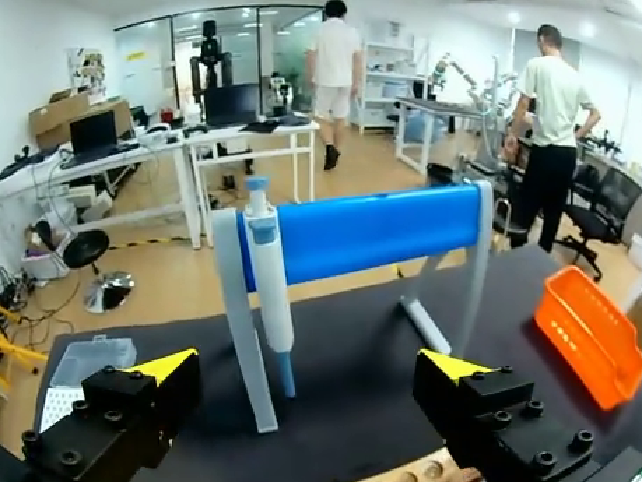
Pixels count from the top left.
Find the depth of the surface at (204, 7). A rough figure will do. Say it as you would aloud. Three hundred seventy-seven centimetres
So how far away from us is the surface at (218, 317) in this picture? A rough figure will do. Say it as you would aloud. Forty-seven centimetres
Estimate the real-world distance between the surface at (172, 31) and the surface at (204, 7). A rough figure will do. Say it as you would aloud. Seventy-two centimetres
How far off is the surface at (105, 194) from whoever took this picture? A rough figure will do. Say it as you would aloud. Two hundred twenty-seven centimetres
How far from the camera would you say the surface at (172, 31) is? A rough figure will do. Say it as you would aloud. Three hundred eighty-five centimetres
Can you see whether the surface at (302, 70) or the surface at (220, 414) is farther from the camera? The surface at (302, 70)
